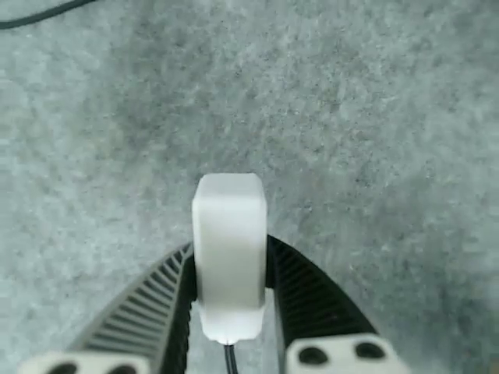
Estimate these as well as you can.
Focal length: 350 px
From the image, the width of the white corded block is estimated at 23 millimetres.
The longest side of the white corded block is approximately 61 millimetres.
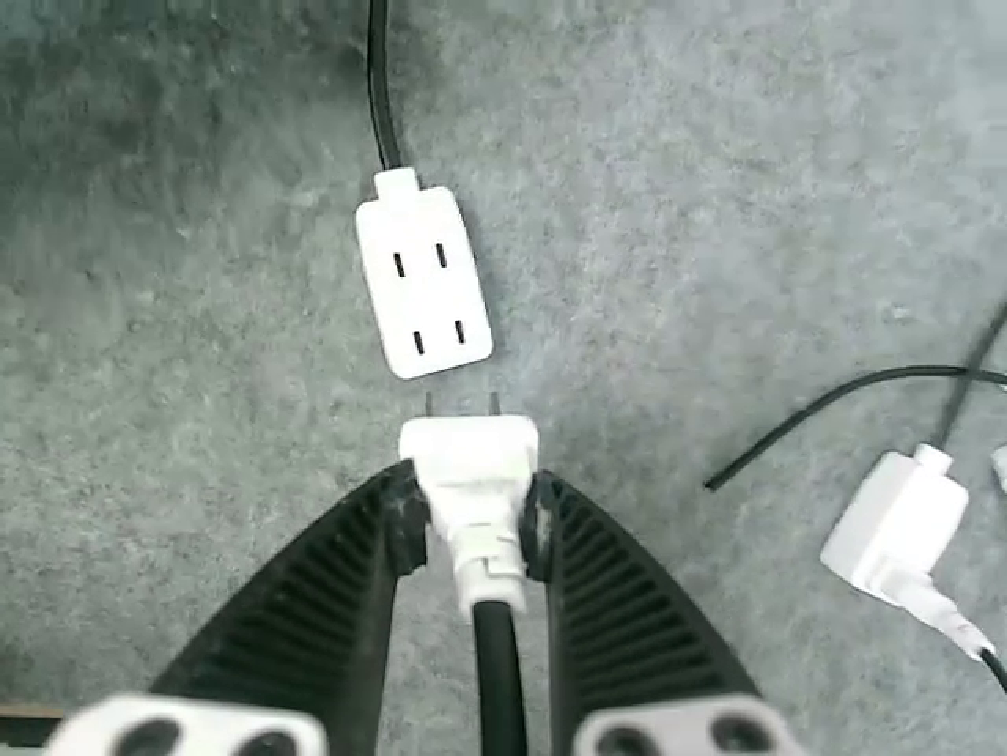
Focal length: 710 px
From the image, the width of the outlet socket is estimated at 30 millimetres.
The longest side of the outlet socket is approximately 57 millimetres.
